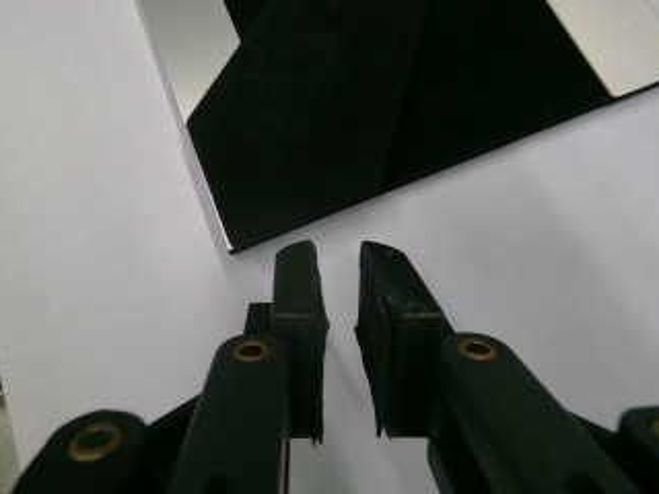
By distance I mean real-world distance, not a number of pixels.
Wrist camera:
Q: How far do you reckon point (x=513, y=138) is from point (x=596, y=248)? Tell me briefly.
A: The Euclidean distance from point (x=513, y=138) to point (x=596, y=248) measures 4.2 cm.
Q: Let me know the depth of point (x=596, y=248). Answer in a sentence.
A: The distance from the camera to point (x=596, y=248) comes out to 14.3 cm.
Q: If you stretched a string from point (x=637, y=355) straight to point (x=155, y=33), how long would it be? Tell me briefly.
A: The distance of point (x=637, y=355) from point (x=155, y=33) is about 19.1 cm.
